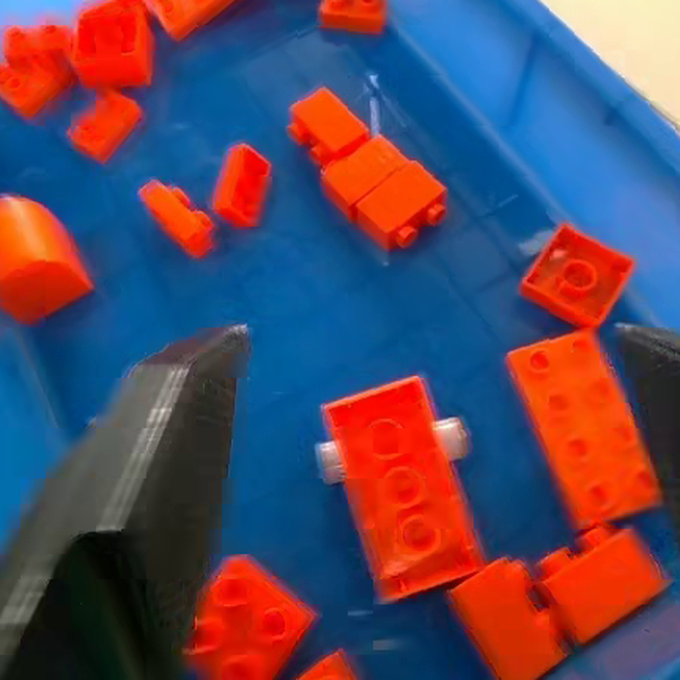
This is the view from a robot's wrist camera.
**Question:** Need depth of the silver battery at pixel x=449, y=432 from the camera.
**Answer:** Roughly 18.0 cm

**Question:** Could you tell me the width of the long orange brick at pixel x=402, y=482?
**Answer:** Roughly 3.0 cm

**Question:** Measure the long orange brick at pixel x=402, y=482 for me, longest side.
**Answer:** Roughly 5.5 cm

